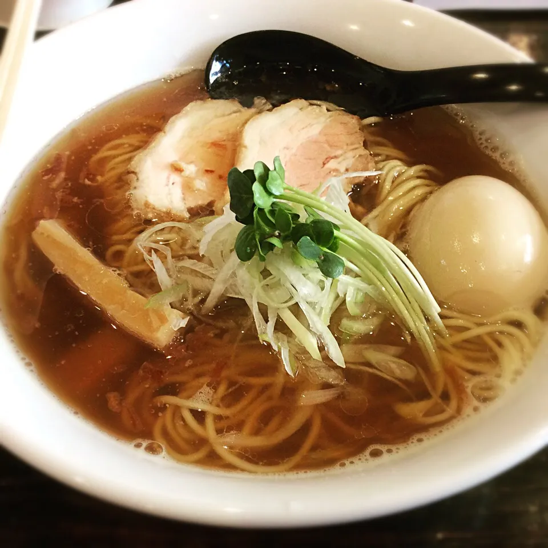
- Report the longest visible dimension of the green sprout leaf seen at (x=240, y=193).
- 15 mm
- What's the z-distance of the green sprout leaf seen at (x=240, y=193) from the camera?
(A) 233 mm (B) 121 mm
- A
